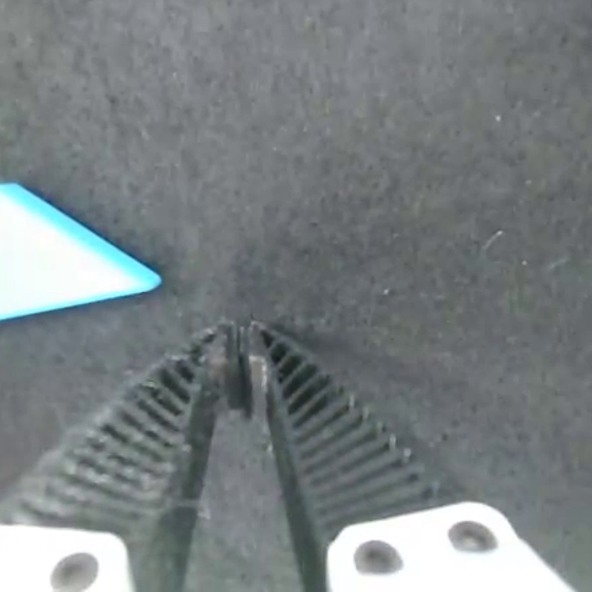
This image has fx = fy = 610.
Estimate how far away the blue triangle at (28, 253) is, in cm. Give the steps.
True span ≈ 2.5 cm
Edges: (15, 183), (40, 312)
Apparent span = sqrt((40 - 15)^2 + (312 - 183)^2) = 131 px
Distance from the camera = focal length * true span / apparent span = 610 * 2.5 / 131 = 11.6 cm
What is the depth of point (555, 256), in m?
0.116
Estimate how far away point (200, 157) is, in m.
0.116
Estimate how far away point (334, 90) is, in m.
0.112
